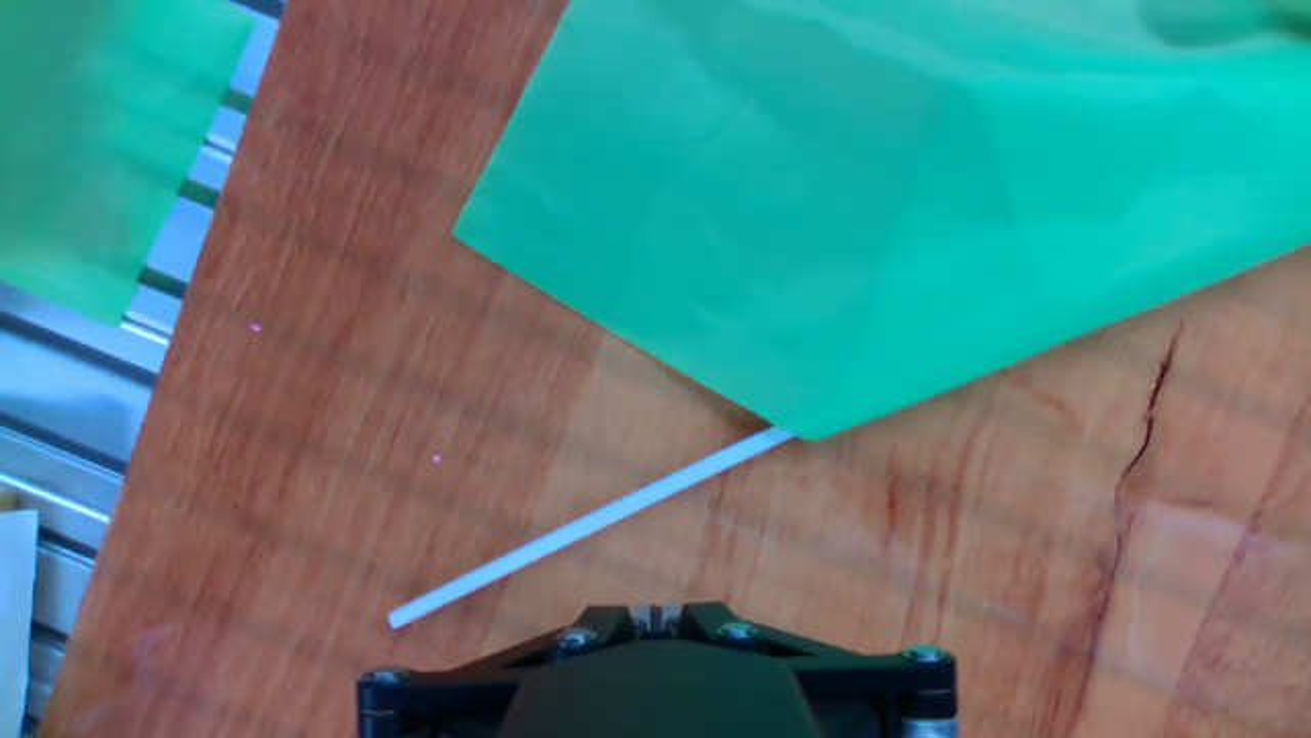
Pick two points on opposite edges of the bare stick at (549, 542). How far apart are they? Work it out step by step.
True span ≈ 17.9 cm
Opposite edges: (390, 620), (783, 430)
Span in the image = √((783 - 390)² + (620 - 430)²) = 437 px
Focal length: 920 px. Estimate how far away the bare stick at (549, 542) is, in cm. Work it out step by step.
Depth = focal length × true span / span in the image = 920 × 17.9 / 437 = 37.7 cm
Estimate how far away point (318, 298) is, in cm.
37.9
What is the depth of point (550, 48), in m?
0.367
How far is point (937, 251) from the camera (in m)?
0.363
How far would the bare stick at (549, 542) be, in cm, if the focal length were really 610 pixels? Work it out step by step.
Depth = focal length × true span / span in the image = 610 × 17.9 / 437 = 25.0 cm
